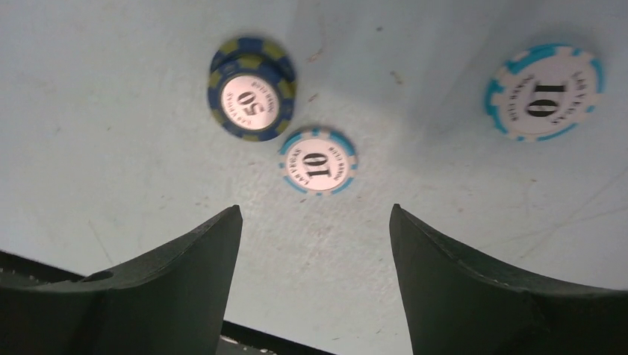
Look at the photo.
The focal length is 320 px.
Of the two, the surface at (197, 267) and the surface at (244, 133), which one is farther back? surface at (244, 133)
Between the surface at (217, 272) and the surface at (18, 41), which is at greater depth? surface at (18, 41)
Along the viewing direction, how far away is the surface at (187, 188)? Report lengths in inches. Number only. 7.5
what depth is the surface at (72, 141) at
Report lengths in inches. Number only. 7.1
